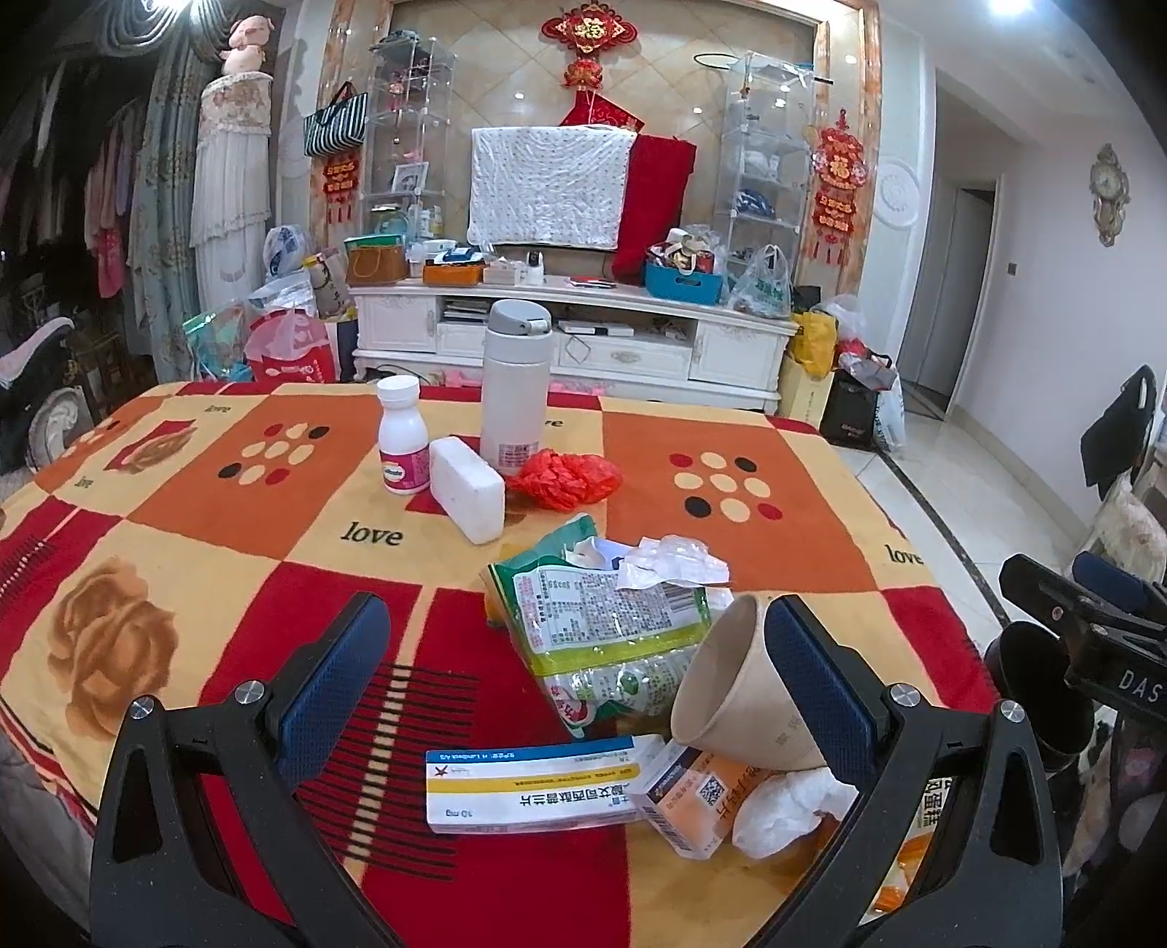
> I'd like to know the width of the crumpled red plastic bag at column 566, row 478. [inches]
2.1 inches or so.
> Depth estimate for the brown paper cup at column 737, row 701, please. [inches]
Its depth is about 6.2 inches.
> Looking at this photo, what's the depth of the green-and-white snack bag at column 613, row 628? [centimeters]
Estimated at 23.2 centimeters.
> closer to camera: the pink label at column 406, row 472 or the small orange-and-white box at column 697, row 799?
The small orange-and-white box, it seems.
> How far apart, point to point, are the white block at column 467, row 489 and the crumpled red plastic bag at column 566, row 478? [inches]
~3.6 inches
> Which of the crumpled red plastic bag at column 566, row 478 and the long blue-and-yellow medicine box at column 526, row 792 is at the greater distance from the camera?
The crumpled red plastic bag is further away.
